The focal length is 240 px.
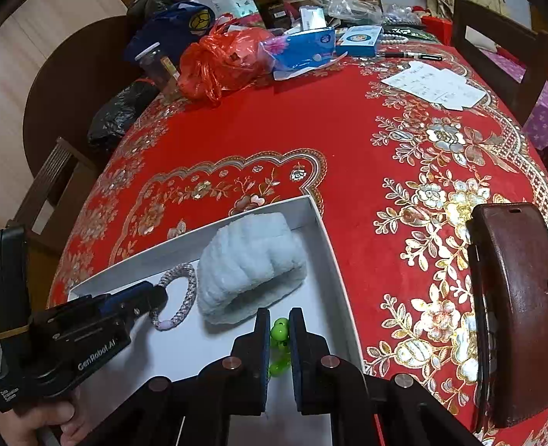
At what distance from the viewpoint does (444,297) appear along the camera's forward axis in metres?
0.127

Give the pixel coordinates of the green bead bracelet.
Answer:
[281, 340]

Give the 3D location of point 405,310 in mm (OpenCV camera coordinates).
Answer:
(88, 56, 133)

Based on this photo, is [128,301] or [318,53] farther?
[318,53]

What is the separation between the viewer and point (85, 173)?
0.690m

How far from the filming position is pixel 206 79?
385 mm

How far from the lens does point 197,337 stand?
16.9cm

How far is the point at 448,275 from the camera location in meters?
0.133

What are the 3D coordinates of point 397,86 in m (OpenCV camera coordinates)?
(0.174, -0.203, 0.270)

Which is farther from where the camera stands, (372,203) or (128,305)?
(372,203)

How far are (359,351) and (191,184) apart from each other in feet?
0.855

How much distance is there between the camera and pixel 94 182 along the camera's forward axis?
0.723 m

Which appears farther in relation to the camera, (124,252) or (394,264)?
(124,252)

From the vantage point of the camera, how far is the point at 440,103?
0.229 m

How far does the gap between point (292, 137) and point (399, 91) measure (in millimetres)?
177

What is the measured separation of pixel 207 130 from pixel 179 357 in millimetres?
323

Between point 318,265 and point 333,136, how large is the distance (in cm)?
15.2

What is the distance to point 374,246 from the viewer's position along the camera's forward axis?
16.6cm
